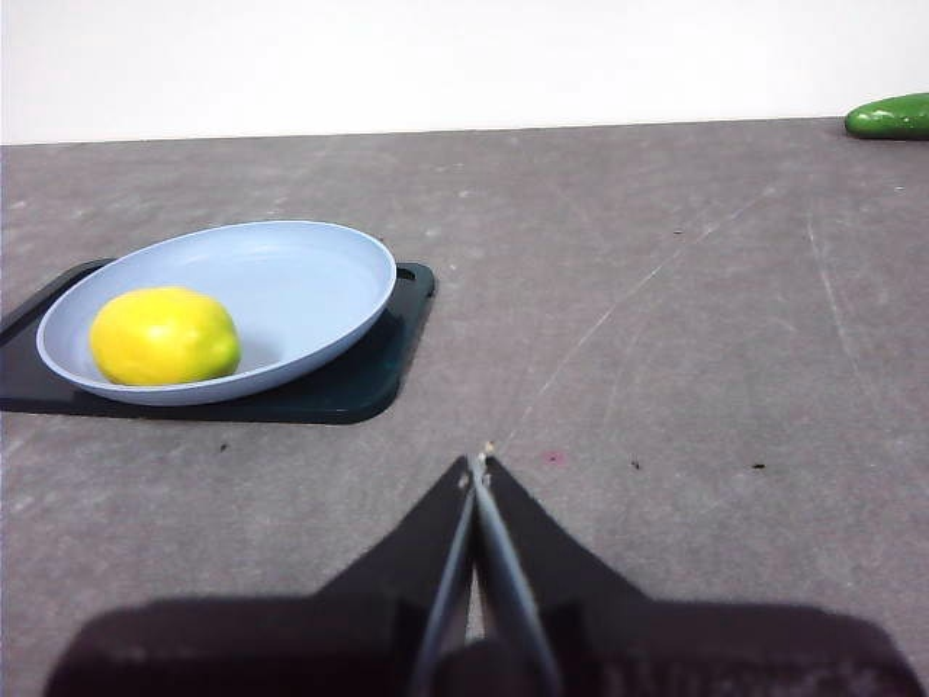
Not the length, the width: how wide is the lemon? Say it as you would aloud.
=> seven centimetres
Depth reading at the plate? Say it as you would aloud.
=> forty-three centimetres
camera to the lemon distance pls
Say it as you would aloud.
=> thirty-one centimetres
